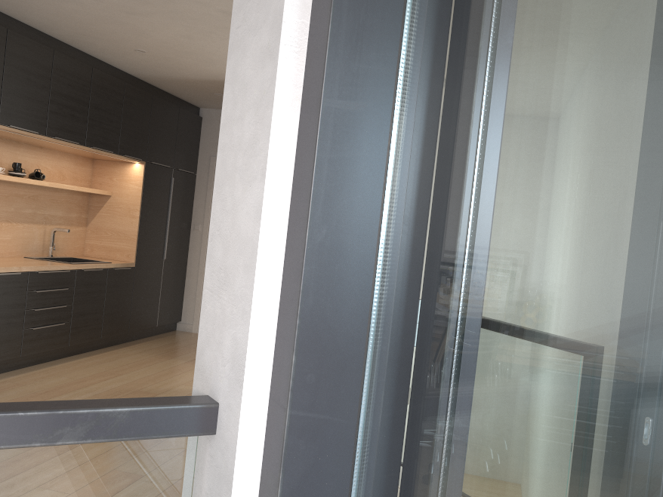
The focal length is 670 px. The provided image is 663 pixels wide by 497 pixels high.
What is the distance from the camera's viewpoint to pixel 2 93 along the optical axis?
4.87 m

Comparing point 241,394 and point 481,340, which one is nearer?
point 481,340

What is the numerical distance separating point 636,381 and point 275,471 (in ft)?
1.72

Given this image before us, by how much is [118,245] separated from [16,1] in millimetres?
2909

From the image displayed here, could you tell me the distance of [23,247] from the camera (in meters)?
6.13

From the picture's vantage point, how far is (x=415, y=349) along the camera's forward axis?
904 millimetres

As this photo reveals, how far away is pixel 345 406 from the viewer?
0.99 meters

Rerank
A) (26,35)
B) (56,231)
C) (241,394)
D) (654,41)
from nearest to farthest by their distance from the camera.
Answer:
(654,41)
(241,394)
(26,35)
(56,231)

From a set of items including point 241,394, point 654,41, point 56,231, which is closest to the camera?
point 654,41

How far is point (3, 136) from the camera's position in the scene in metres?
5.60

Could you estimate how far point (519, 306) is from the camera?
75 cm

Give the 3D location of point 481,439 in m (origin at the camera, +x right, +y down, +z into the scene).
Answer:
(0.18, 0.23, 0.79)

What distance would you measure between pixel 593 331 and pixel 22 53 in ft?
17.3

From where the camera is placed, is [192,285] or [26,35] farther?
[192,285]

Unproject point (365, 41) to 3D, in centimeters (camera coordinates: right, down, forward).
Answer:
(5, -29, 95)

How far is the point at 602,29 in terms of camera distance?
27.2 inches

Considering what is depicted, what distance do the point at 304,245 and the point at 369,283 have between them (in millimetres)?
124

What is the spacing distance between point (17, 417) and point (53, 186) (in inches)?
222

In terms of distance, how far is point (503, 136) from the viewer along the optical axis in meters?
0.80

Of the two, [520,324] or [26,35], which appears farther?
[26,35]

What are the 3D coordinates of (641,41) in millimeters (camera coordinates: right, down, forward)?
(301, -202, 651)

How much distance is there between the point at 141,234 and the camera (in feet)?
22.9

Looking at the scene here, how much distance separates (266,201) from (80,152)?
5937 mm
